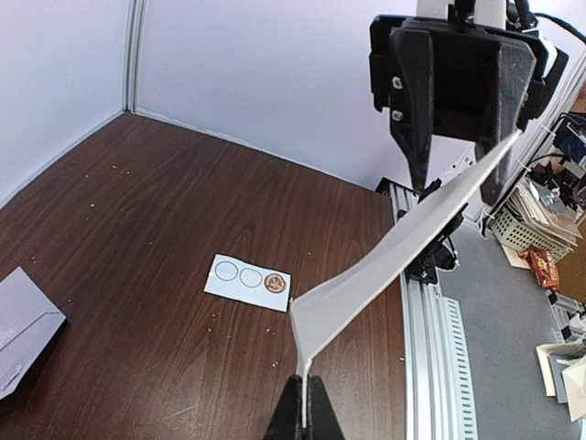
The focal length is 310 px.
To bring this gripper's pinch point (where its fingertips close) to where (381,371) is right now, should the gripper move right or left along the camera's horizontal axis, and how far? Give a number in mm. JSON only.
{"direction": "right", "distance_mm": 109}

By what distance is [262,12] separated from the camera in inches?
21.30

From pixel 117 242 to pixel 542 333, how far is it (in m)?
0.858

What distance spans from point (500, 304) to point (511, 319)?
4.1 cm

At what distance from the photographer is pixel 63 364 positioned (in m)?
0.257

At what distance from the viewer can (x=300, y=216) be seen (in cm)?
56.4

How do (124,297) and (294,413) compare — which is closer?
(294,413)

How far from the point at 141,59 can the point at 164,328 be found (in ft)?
2.198

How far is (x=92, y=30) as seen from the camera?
44.5cm

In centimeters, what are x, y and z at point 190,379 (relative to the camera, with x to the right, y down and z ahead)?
(-12.4, 16.8, 30.5)

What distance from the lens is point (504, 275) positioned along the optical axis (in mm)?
635

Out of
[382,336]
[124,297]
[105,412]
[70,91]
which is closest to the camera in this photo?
[105,412]

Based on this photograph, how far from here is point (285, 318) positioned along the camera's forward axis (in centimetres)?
40.4

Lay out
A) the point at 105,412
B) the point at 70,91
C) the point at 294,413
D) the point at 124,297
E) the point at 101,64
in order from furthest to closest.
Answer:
the point at 101,64
the point at 70,91
the point at 124,297
the point at 105,412
the point at 294,413

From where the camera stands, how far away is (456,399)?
1.213 feet

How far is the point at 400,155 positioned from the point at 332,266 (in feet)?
1.215

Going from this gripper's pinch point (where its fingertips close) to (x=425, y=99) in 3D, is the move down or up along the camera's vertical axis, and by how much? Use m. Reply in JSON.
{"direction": "up", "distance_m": 0.108}

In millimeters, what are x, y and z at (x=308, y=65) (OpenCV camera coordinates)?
(15, -355, 605)

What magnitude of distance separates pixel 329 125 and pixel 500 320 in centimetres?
56.9

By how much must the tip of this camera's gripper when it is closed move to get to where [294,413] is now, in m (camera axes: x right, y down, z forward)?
(-0.003, -0.006, -0.024)

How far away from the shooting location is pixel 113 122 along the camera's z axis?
613mm

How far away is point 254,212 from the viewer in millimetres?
536

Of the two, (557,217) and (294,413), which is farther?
(557,217)

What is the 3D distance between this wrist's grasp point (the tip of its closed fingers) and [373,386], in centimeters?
32.3

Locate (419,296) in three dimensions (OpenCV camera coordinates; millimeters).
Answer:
(208, 118, 506)

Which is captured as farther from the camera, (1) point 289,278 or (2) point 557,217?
(2) point 557,217

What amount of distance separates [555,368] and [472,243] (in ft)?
1.205
